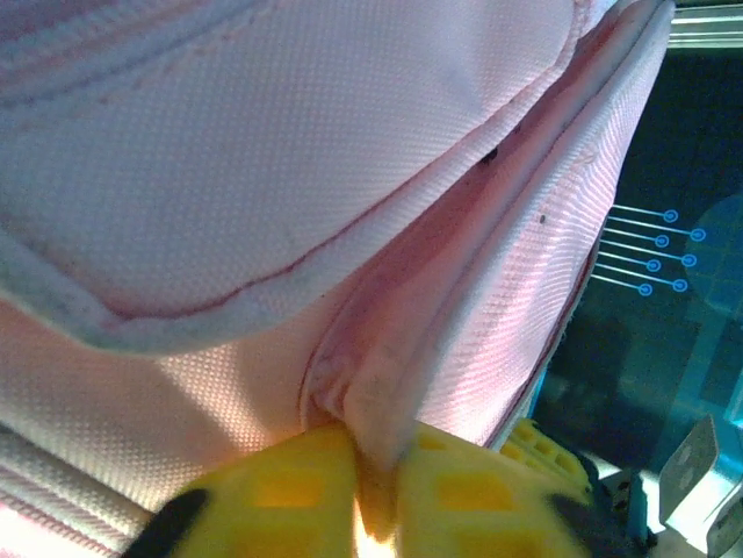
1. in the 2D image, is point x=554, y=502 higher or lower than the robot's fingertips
lower
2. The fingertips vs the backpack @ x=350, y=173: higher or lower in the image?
lower
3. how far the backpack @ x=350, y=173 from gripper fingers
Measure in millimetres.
about 55 millimeters
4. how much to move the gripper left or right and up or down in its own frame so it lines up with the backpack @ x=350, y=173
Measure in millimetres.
left by 6 millimeters, then up by 50 millimeters
